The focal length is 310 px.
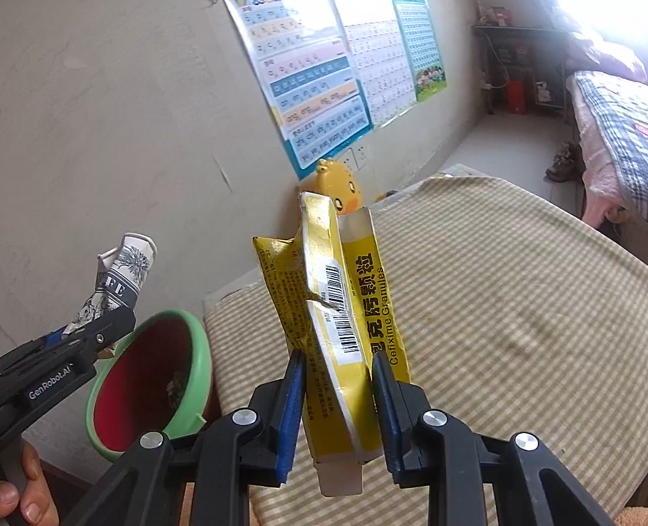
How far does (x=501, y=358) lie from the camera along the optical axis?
249 millimetres

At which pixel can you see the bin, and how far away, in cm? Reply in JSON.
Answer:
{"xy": [193, 348], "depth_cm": 33.8}

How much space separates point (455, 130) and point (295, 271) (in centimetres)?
181.4

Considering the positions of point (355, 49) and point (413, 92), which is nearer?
point (355, 49)

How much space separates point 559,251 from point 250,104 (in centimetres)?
69.0

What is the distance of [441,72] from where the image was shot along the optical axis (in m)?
1.31

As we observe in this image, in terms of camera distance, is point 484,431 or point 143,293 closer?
point 484,431

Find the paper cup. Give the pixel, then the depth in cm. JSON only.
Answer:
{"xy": [123, 278], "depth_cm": 17.3}

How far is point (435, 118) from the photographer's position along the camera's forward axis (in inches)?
53.08

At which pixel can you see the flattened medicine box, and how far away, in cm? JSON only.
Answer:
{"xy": [338, 328], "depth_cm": 11.0}

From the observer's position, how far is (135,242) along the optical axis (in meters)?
0.19

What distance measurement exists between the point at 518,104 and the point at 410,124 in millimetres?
1392

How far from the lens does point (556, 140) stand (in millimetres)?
1415

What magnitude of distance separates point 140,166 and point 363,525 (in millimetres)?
653

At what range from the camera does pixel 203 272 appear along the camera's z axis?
67.8cm

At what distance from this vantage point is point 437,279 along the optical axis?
350 mm

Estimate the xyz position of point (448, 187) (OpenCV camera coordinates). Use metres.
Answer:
(0.208, -0.131, 0.479)

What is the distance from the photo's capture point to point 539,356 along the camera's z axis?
232 millimetres

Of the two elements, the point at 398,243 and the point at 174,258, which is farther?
the point at 174,258

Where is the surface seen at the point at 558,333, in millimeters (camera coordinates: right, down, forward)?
(236, 67, 238)
